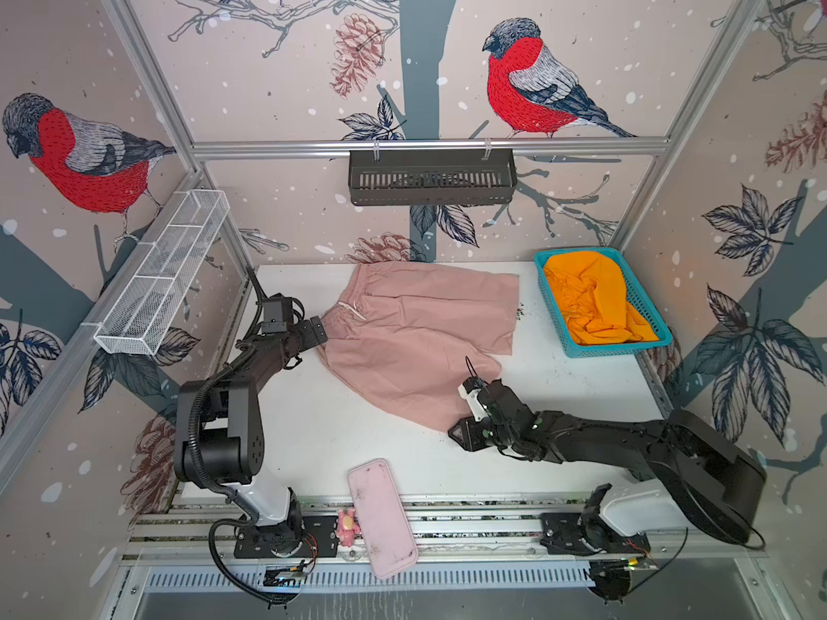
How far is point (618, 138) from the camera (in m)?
0.945
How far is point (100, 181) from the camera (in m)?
0.707
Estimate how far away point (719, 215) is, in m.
0.794
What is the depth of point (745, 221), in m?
0.730
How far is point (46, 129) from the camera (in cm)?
59.9
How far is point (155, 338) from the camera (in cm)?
68.8
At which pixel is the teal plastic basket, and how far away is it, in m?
(596, 305), 1.019 m
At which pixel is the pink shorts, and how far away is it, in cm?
(413, 343), 102.4 cm
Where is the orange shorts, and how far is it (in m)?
(590, 287), 1.054 m
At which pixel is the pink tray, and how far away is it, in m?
(386, 535), 0.723 m
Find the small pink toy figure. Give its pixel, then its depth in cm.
(347, 529), 73.1 cm
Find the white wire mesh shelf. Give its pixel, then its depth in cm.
(135, 323), 70.6 cm
